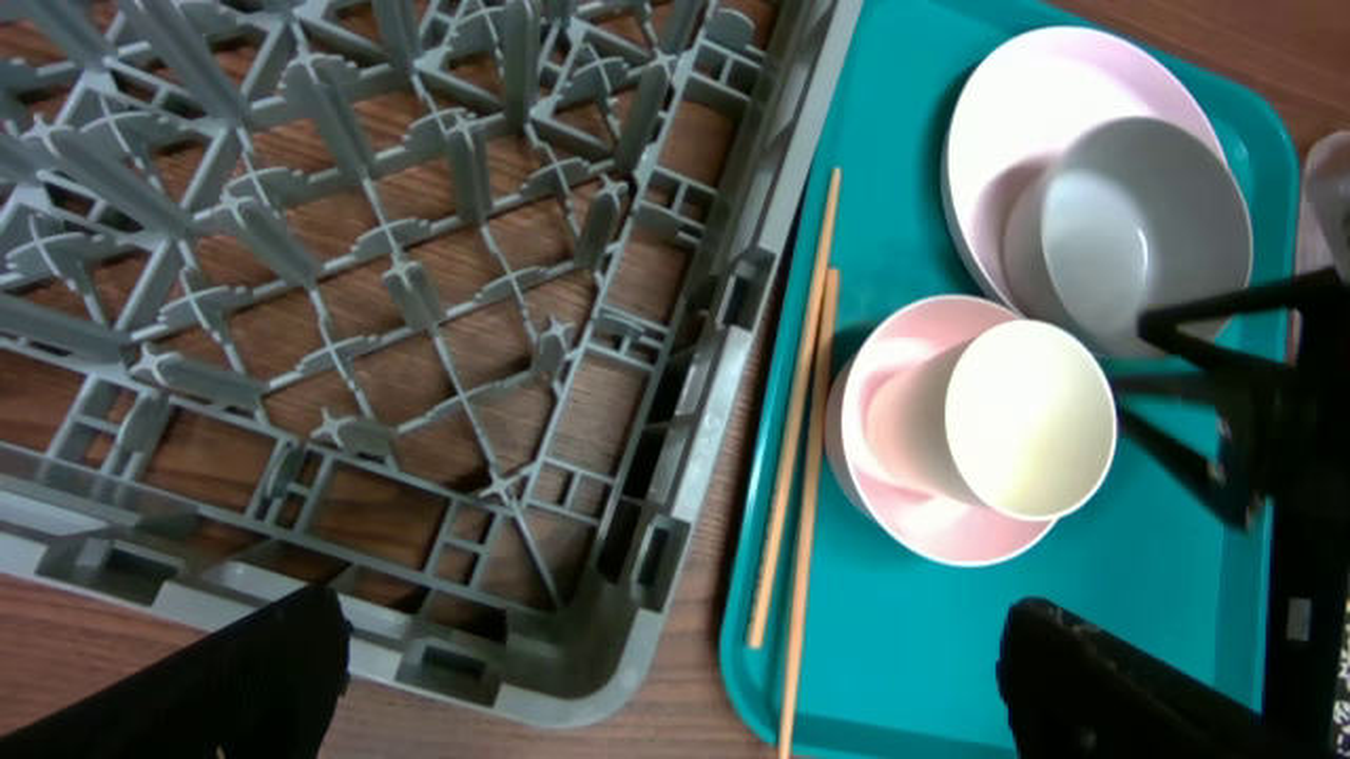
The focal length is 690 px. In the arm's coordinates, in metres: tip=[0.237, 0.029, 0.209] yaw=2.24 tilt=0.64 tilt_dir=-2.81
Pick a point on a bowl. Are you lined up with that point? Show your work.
Bowl: pixel (1140, 220)
Spot straight below the gripper: (560, 524)
Offset right in the picture ≈ 0.312 m
Offset up in the picture ≈ 0.164 m
Picture right, in the arm's axes = (cos(yaw), sin(yaw)) = (cos(2.24), sin(2.24)) = (-0.620, 0.784)
Picture up, in the arm's axes = (-sin(yaw), cos(yaw)) = (-0.784, -0.620)
Move = offset right · picture right + offset up · picture up = 0.312 · (-0.620, 0.784) + 0.164 · (-0.784, -0.620) = (-0.322, 0.143) m
Goal = tip + move = (0.237, 0.029) + (-0.322, 0.143) = (-0.085, 0.172) m
Distance to move = √((-0.322)² + 0.143²) = 0.352 m
Lined up (within 0.02 m)? 0.352 ≥ 0.02, so no
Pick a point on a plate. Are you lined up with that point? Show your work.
Plate: pixel (1013, 106)
Spot straight below the gripper: (560, 524)
Offset right in the picture ≈ 0.240 m
Offset up in the picture ≈ 0.225 m
Picture right, in the arm's axes = (cos(yaw), sin(yaw)) = (cos(2.24), sin(2.24)) = (-0.620, 0.784)
Picture up, in the arm's axes = (-sin(yaw), cos(yaw)) = (-0.784, -0.620)
Move = offset right · picture right + offset up · picture up = 0.240 · (-0.620, 0.784) + 0.225 · (-0.784, -0.620) = (-0.325, 0.049) m
Goal = tip + move = (0.237, 0.029) + (-0.325, 0.049) = (-0.088, 0.078) m
Distance to move = √((-0.325)² + 0.049²) = 0.329 m
Lined up (within 0.02 m)? 0.329 ≥ 0.02, so no
